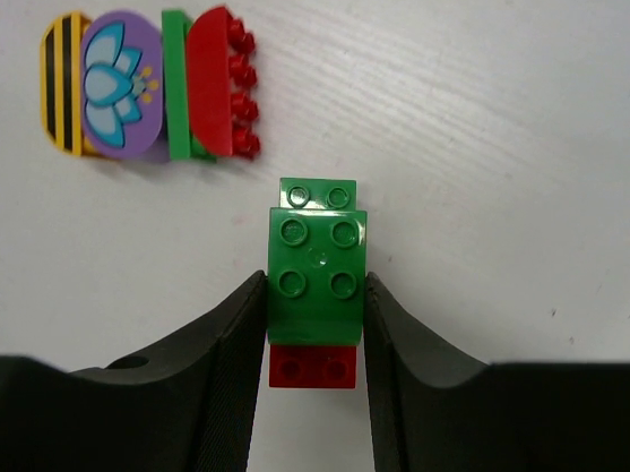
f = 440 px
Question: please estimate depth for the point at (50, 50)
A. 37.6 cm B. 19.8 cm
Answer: B

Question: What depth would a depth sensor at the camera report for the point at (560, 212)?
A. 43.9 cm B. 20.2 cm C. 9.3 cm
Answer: B

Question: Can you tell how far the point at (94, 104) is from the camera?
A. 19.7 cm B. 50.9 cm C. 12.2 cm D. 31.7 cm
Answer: A

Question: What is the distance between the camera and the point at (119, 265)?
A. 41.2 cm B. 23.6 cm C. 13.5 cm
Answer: B

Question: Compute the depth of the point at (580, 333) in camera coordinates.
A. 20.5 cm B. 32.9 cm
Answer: A

